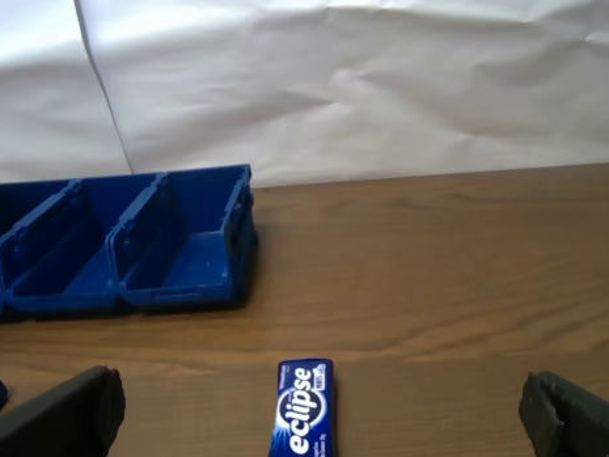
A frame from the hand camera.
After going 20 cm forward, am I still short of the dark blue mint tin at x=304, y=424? No.
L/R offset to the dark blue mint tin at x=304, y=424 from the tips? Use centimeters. 1.6 left
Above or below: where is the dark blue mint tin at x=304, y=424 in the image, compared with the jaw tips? Below.
